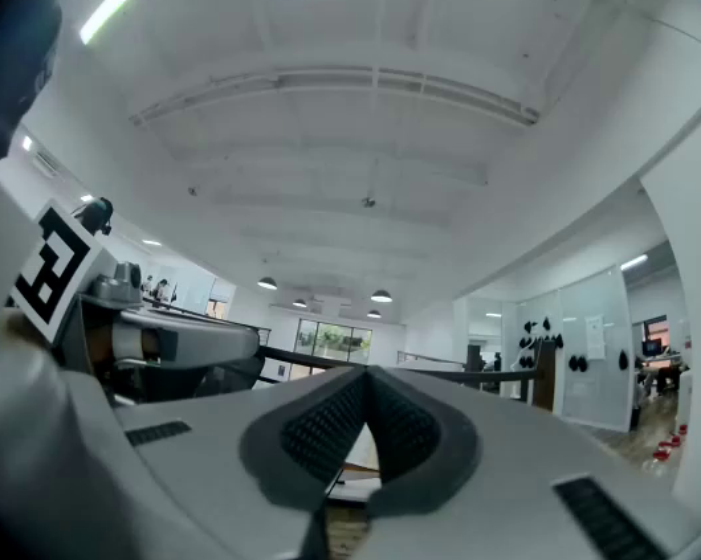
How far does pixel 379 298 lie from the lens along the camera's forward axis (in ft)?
16.225

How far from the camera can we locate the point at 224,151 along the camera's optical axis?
114.13 inches

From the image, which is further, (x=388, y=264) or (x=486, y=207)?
(x=388, y=264)

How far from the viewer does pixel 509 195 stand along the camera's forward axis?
1877 millimetres

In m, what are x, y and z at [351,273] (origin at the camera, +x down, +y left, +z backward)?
(-0.218, -0.041, -6.618)

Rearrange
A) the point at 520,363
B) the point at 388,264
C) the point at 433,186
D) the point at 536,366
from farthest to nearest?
the point at 388,264, the point at 520,363, the point at 433,186, the point at 536,366

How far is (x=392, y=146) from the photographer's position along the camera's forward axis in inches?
96.09

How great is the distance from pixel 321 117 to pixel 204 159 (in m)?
2.553

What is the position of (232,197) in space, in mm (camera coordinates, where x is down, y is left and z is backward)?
(-1848, 2755, -4076)

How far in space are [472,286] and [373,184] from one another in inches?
93.18

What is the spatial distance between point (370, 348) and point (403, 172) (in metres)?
6.233

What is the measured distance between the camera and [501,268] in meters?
2.045

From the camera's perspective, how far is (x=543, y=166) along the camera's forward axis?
1.259m

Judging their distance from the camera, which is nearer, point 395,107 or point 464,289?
point 395,107

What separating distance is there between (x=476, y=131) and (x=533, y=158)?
83.3 cm

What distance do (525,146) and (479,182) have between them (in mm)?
943

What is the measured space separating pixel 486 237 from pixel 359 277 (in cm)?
467.7

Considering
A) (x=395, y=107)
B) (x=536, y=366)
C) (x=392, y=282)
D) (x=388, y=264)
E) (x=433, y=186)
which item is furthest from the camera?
(x=392, y=282)

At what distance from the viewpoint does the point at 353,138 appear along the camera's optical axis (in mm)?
2450

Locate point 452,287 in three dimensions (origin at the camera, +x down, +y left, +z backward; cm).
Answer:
(16.9, -194.1, -350.3)

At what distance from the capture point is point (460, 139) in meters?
2.038

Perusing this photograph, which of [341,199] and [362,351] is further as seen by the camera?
[362,351]

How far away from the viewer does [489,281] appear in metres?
2.504
